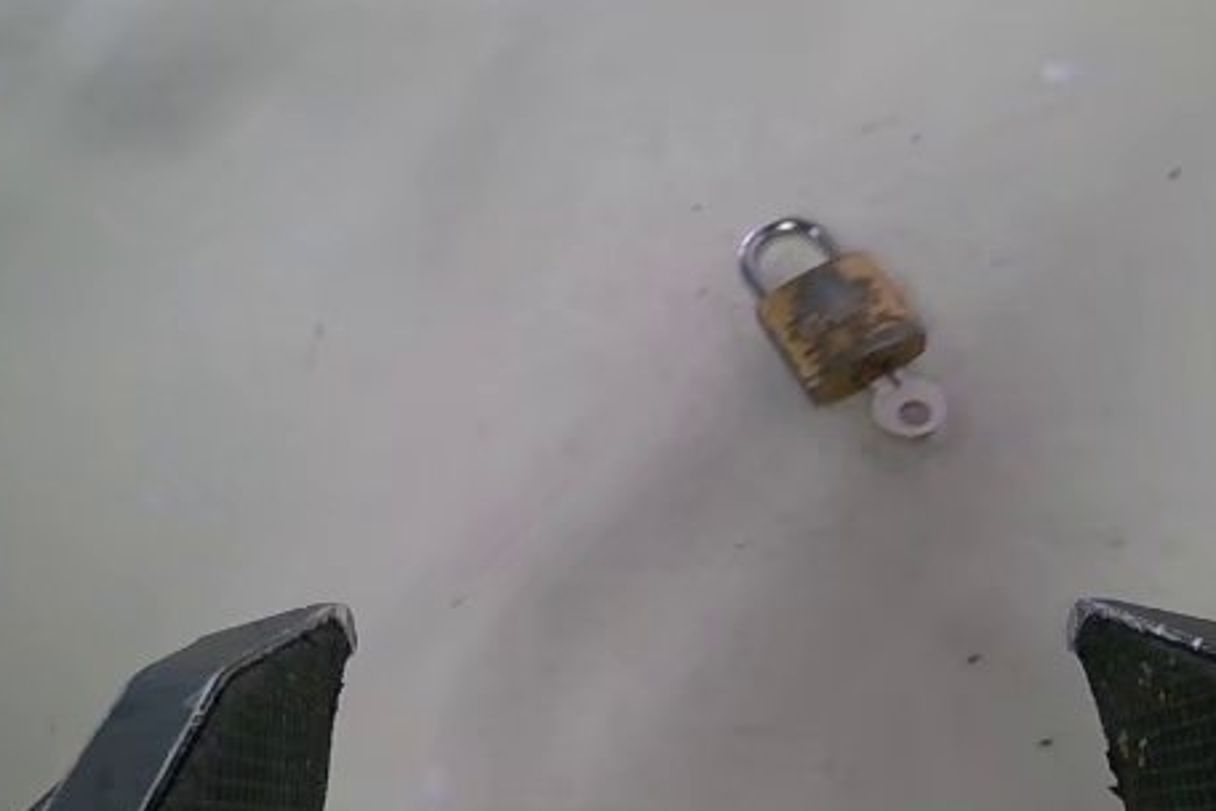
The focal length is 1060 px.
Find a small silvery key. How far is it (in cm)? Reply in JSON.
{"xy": [905, 406], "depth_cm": 17.5}
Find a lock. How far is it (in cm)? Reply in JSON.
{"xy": [836, 321], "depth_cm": 18.2}
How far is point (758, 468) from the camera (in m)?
0.178
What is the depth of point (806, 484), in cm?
17.4
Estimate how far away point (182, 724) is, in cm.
6.9
